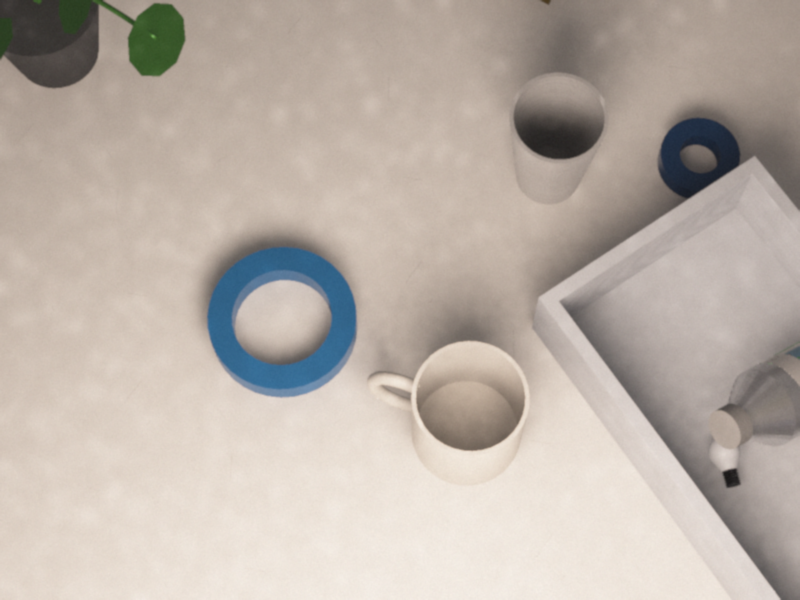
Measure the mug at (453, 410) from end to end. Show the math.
Physical size ≈ 9.9 cm
Endpoints: (412, 441), (517, 365)
Size in pixels = sqrt((517 - 412)^2 + (441 - 365)^2) = 130 px
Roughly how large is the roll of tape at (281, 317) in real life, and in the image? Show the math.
Physical size ≈ 11.7 cm
Endpoints: (264, 249), (301, 394)
Size in pixels = sqrt((301 - 264)^2 + (394 - 249)^2) = 150 px
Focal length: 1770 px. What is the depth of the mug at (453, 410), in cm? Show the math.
Depth = focal length * physical size / size in pixels = 1770 * 9.9 / 130 = 134.8 cm
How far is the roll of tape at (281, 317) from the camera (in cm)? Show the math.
Depth = focal length * physical size / size in pixels = 1770 * 11.7 / 150 = 138.1 cm
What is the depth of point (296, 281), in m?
1.381
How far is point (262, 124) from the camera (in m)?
1.423
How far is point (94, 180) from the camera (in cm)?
140.9
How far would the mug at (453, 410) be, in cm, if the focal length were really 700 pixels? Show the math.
Depth = focal length * physical size / size in pixels = 700 * 9.9 / 130 = 53.3 cm
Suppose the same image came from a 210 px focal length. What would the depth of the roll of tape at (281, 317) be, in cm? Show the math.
Depth = focal length * physical size / size in pixels = 210 * 11.7 / 150 = 16.4 cm
